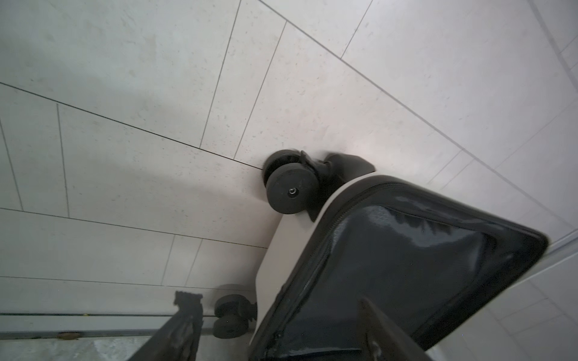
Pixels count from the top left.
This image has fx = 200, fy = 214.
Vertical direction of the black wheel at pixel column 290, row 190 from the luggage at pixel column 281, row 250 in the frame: up
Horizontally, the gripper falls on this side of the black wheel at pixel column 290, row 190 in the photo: left
